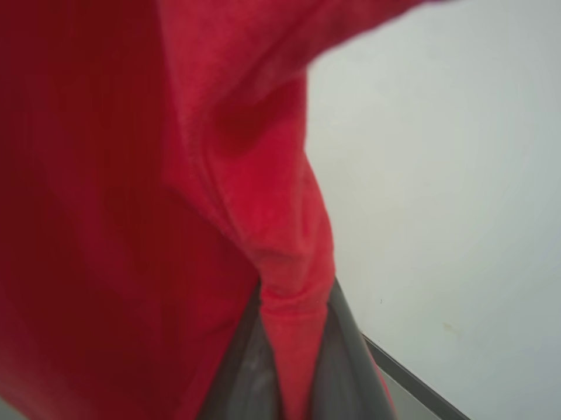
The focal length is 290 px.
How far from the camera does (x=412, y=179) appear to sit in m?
0.424

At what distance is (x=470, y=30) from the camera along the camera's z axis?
0.314 m

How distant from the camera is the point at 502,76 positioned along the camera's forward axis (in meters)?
0.300

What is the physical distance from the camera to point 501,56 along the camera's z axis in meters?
0.297

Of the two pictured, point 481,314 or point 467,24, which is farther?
point 481,314

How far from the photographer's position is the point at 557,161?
0.276 metres

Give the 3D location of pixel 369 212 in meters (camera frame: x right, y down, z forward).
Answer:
(0.162, 0.003, 0.508)

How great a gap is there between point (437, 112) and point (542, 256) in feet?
0.729

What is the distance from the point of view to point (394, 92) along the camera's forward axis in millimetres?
413

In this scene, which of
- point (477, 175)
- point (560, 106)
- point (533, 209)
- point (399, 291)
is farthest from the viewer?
point (399, 291)

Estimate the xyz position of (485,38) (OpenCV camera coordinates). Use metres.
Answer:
(0.228, -0.193, 0.304)

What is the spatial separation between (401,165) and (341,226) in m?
0.187

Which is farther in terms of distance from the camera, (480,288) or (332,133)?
(332,133)

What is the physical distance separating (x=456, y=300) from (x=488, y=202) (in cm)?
16.7

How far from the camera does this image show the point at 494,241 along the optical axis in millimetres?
347

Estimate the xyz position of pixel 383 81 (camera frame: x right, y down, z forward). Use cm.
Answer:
(15.3, -19.1, 42.3)

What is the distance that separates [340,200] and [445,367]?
0.360 metres

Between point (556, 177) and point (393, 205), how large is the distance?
0.216 metres

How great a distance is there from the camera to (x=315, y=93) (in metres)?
0.536

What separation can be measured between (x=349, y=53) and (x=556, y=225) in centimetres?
37.4

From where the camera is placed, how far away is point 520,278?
0.329m

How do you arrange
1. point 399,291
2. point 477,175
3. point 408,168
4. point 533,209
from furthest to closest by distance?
1. point 399,291
2. point 408,168
3. point 477,175
4. point 533,209

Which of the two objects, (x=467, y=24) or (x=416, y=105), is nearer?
(x=467, y=24)
